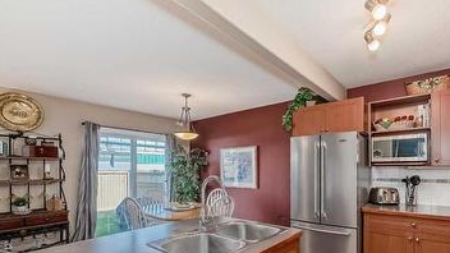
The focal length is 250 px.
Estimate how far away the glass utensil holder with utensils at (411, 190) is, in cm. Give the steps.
Edges: (407, 176), (413, 206)
Actual size ≈ 34.2 cm
Size in the image = √((413 − 407)² + (206 − 176)²) = 31 px
Depth = focal length × actual size ÷ size in the image = 250 × 34.2 ÷ 31 = 275.8 cm
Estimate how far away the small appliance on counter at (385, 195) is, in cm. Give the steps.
Edges: (368, 195), (399, 197)
Actual size ≈ 34.8 cm
Size in the image = √((399 − 368)² + (197 − 195)²) = 31 px
Depth = focal length × actual size ÷ size in the image = 250 × 34.8 ÷ 31 = 280.6 cm
